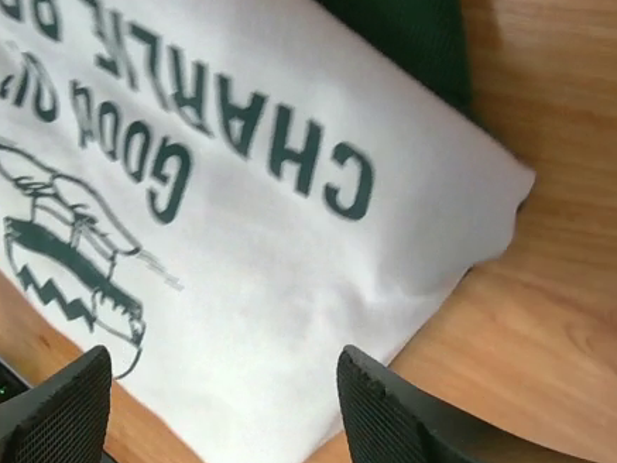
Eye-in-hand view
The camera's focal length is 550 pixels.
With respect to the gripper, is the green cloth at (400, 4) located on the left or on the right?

Right.

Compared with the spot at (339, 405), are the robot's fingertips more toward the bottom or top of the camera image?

Top.

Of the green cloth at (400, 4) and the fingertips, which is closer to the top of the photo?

The green cloth at (400, 4).

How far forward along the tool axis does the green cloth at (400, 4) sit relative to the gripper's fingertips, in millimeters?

About 46 mm.

